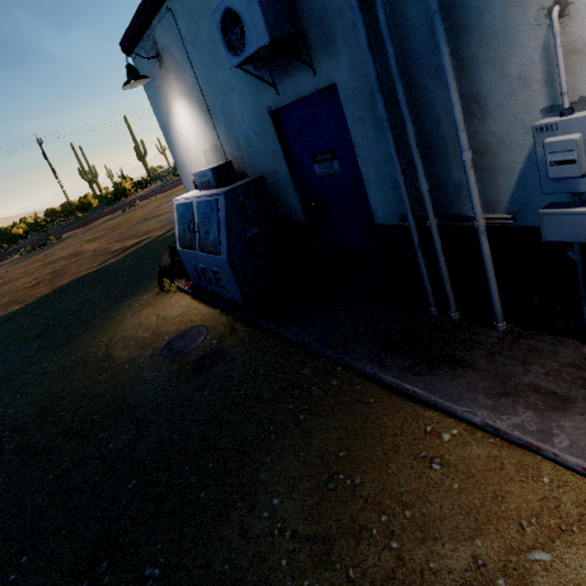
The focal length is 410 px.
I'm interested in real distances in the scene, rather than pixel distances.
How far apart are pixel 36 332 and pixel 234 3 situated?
8003mm

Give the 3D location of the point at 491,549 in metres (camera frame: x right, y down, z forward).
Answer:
(0.91, 1.18, 2.10)

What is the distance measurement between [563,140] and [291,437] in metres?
2.60

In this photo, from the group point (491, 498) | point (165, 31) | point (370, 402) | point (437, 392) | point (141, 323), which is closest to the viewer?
point (491, 498)

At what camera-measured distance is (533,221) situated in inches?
112

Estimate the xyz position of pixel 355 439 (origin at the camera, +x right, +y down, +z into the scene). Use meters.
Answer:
(0.42, 1.00, 2.99)

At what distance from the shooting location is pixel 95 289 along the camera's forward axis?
10322 mm

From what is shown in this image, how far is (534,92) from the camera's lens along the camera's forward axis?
2.43 m

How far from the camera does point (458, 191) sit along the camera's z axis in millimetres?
3156

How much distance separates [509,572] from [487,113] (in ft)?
8.28

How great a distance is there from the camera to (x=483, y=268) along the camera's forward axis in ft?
11.0

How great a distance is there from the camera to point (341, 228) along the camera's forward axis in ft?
15.1

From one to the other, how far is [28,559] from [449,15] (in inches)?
190

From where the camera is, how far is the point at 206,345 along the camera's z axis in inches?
199

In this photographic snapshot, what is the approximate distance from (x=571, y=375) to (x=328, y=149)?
2761mm

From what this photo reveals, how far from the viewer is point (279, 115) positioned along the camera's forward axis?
4.44m

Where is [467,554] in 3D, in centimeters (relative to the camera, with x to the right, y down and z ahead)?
(80, 121, 211)

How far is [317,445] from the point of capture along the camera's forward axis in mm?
3037

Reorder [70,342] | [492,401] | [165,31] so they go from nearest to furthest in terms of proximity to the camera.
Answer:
[492,401], [165,31], [70,342]

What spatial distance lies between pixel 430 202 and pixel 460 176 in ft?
0.98

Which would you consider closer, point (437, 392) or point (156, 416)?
point (437, 392)

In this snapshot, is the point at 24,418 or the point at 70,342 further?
the point at 70,342

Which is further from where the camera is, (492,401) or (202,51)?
(202,51)
